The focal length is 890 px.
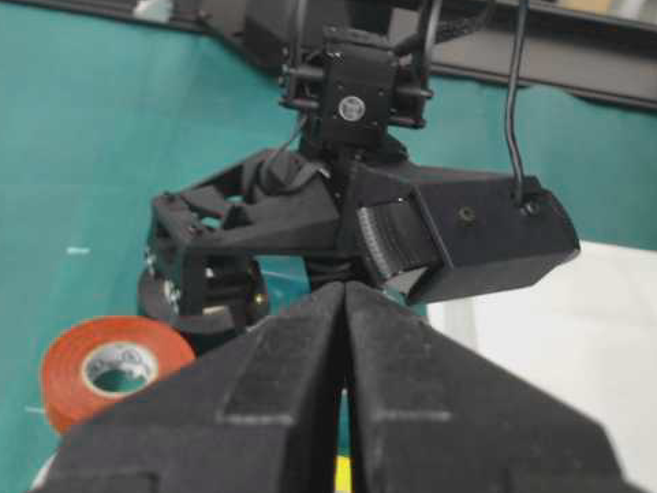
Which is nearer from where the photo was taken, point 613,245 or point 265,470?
point 265,470

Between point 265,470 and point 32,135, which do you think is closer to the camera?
point 265,470

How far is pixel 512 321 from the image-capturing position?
1.785 ft

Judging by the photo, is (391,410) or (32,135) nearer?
(391,410)

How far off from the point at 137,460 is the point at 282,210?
11.35 inches

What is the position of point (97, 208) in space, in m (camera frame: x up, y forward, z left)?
(0.024, 0.567, 0.146)

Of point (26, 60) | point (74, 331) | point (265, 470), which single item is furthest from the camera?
point (26, 60)

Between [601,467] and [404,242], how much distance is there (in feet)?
0.746

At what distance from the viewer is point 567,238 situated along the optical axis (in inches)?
12.95

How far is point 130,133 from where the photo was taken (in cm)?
63.7

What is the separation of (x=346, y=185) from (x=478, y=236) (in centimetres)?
6.9

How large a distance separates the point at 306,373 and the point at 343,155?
27.7 centimetres

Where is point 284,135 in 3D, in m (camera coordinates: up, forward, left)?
(0.082, 0.667, 0.033)

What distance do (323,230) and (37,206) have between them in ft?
0.889

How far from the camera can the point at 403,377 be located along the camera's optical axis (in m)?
0.095

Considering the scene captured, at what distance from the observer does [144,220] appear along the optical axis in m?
0.565

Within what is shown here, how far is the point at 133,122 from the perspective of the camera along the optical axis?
0.648 meters

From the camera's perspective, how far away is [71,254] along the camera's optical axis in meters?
0.531

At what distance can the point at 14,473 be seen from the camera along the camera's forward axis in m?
0.410

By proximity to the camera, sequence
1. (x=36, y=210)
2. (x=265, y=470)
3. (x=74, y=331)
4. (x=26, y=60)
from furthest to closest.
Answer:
(x=26, y=60), (x=36, y=210), (x=74, y=331), (x=265, y=470)

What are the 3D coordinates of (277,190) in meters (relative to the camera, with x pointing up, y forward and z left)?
(0.024, 0.381, 0.022)

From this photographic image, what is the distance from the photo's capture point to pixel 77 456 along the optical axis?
3.26 inches
